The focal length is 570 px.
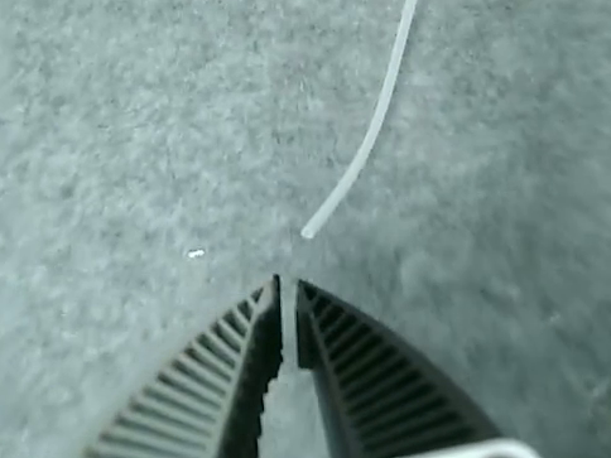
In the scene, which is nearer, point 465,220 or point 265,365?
point 265,365

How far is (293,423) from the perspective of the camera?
0.157 meters

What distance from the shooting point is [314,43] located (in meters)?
0.175

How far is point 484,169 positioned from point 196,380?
0.102m

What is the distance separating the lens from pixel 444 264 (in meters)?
0.158

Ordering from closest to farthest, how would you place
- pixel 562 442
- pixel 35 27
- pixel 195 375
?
pixel 195 375 < pixel 562 442 < pixel 35 27

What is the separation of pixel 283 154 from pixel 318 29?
4.1 centimetres

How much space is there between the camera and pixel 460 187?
0.161 m

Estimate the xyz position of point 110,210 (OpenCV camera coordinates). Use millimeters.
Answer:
(-59, -6, 177)

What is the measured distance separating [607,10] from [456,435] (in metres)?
0.139

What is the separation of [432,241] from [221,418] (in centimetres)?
8.8

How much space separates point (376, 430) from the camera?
3.43 inches

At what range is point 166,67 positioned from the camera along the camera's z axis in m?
0.183

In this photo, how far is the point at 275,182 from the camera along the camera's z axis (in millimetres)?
170

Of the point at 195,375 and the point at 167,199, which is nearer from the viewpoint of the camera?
the point at 195,375

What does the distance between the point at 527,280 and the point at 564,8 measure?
82mm

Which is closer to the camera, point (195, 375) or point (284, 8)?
point (195, 375)

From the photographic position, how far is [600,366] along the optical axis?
148 mm

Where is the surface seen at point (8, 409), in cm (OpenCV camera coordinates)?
(-8.6, 5.2, 17.2)

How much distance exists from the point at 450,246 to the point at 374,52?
2.50 inches

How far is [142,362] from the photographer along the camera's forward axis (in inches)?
6.64

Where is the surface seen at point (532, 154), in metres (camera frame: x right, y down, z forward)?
(0.065, -0.021, 0.159)

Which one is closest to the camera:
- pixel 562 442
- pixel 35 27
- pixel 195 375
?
pixel 195 375
